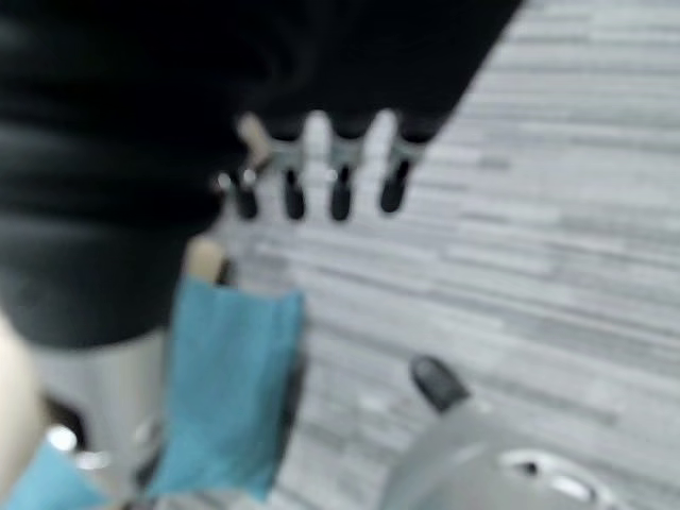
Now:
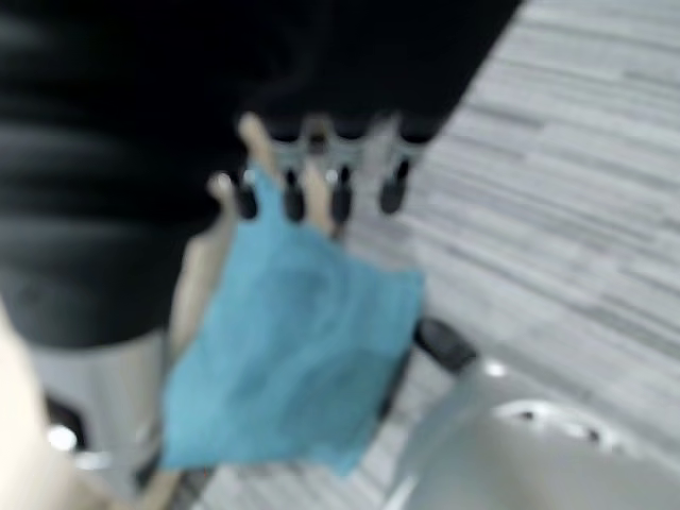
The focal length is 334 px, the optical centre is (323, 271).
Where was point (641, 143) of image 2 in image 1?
[435, 162]
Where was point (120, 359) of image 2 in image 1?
on the gripper
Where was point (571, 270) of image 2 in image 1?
[406, 266]
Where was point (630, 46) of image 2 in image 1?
hidden
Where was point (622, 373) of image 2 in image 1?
[458, 337]
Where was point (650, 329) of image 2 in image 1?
[470, 297]
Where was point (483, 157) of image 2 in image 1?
hidden
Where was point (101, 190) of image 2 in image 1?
on the gripper
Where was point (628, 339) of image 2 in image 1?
[456, 309]
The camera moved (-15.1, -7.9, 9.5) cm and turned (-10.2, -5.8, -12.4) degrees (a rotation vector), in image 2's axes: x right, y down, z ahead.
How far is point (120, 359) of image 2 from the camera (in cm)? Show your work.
Match in image 1: it moves with the camera, so can't triangulate
Estimated depth ≈ 9.6 cm
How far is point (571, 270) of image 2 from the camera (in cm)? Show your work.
Match in image 1: (406, 266)
Lens distortion: small
Corrected for the turn = (406, 266) rotated by (10.2, 5.8, 12.4) degrees = (450, 228)
Disparity in x = 450 - 571 = -121 px
Pixels from centre = 450 - 323 = 127 px
Depth = (focal length · move right - pixels from centre · move ahead) / disparity = (334 · (-15.1) - 127 · 9.5) / (-121) = (-5043.4 - 1206.5) / (-121) = -6249.9 / (-121) = 51.7 cm
